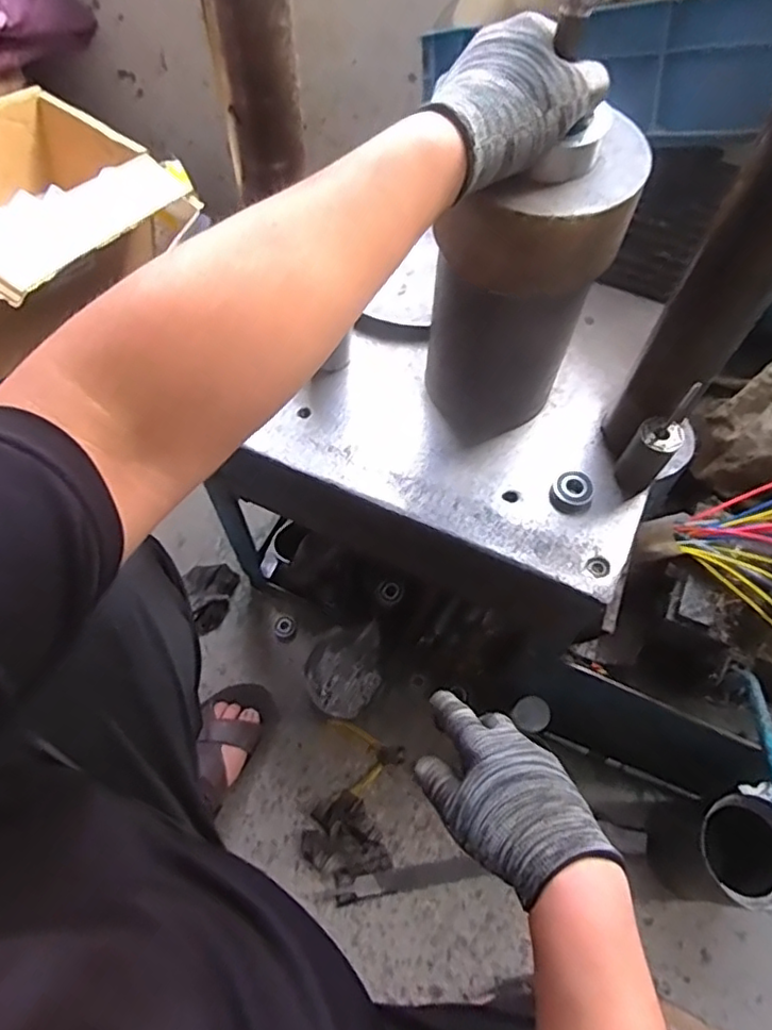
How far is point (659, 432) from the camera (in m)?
0.544
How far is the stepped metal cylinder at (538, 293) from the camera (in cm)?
55.3
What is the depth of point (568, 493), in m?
0.594
